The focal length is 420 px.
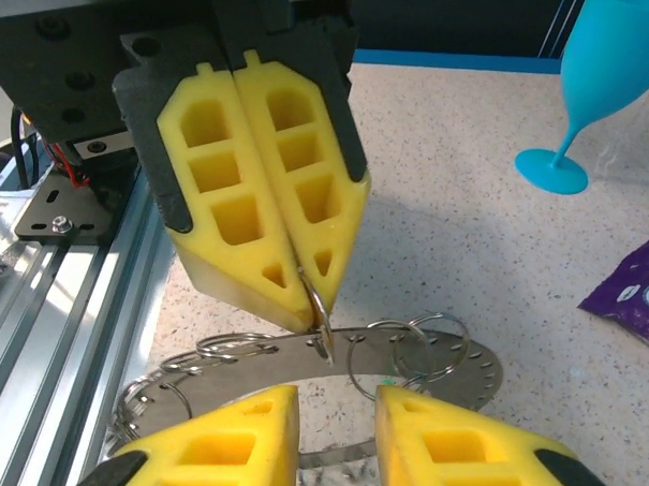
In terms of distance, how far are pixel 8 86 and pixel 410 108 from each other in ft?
1.50

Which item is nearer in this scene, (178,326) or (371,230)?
(178,326)

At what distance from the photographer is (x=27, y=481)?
215mm

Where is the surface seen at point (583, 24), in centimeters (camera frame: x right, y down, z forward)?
(20.7, -17.6, 33.3)

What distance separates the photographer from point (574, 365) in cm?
28.0

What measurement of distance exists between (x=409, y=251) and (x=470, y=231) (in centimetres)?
6.4

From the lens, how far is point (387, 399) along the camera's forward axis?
80 mm

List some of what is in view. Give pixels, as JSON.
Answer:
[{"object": "keyring", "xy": [456, 363]}]

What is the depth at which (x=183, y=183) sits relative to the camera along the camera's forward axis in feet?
0.31

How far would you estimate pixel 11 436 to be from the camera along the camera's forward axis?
22.9 centimetres

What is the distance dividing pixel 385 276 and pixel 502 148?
239 millimetres

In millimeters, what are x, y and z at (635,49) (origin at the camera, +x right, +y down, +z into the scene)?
(233, -144, 310)

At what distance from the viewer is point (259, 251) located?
0.10 metres

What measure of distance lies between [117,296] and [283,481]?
0.27 metres

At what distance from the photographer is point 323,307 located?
0.10 m

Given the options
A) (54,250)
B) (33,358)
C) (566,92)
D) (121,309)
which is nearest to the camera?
(33,358)

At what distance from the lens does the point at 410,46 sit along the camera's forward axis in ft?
2.11

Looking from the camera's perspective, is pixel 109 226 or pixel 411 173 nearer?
pixel 109 226
